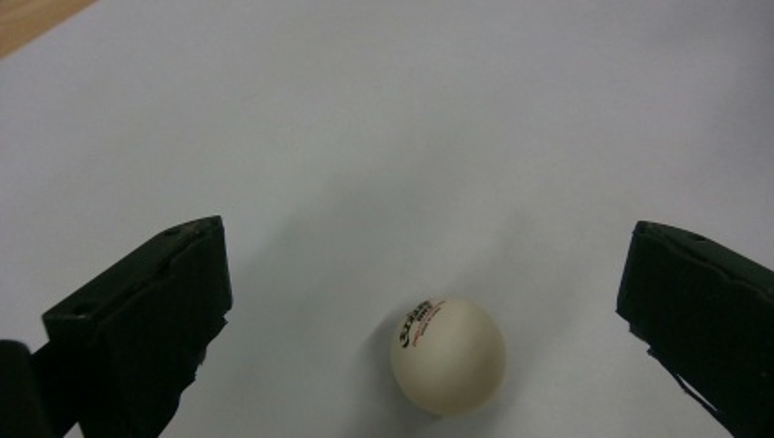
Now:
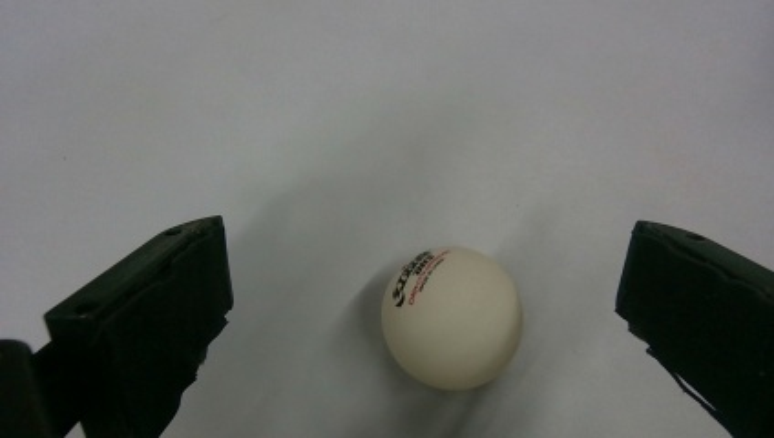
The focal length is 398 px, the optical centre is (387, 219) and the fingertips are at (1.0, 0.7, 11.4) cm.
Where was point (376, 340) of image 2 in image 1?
[387, 378]
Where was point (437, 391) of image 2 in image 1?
[438, 418]
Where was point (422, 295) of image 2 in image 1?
[423, 338]
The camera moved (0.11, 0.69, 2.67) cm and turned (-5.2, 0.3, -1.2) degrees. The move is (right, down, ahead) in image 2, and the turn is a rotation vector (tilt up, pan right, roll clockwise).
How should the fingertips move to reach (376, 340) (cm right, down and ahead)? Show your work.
Match in image 1: (387, 378)
Lens distortion: small
Without the rotation = (387, 378) rotated by (5.2, -0.3, 1.2) degrees = (382, 337)
Disparity in x = 382 - 376 = 6 px, too small to triangulate
Estimated depth ≈ 13.2 cm
Right of the camera = (x - centre x) · depth / focal length = (376 - 387) · 13.2 / 398 = -0.4 cm
Down from the camera = (y - centre y) · depth / focal length = (340 - 219) · 13.2 / 398 = 4.0 cm
Offset = (right, down, depth) - fingertips = (-0.4, 4.0, 13.2) - (1.0, 0.7, 11.4) = (-1.4, 3.3, 1.8) cm
Would closing now pinch that exact spot? no
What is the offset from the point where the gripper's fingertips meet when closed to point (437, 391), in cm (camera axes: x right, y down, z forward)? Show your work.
Match in image 1: (438, 418)
Lens distortion: small, but there's too little parallax to triangulate reliably
Estimated depth ≈ 12.6 cm
Right of the camera = (x - centre x) · depth / focal length = (437 - 387) · 12.6 / 398 = 1.6 cm
Down from the camera = (y - centre y) · depth / focal length = (391 - 219) · 12.6 / 398 = 5.4 cm
Offset = (right, down, depth) - fingertips = (1.6, 5.4, 12.6) - (1.0, 0.7, 11.4) = (0.6, 4.7, 1.2) cm
Would closing now pinch that exact spot? no
